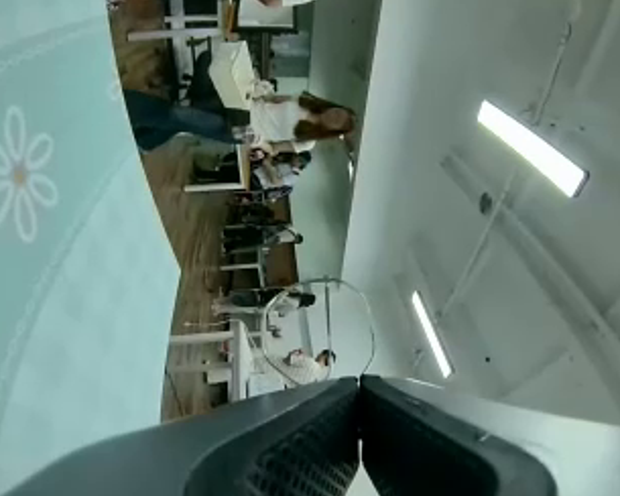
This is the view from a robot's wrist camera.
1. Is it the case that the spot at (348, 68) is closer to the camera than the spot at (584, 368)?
no
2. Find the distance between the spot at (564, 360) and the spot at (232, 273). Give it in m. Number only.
4.90
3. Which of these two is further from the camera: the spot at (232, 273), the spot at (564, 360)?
spot at (232, 273)
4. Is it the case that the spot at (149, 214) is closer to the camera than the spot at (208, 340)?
yes
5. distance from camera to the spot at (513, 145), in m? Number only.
1.90
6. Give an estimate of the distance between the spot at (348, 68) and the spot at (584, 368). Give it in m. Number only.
6.63
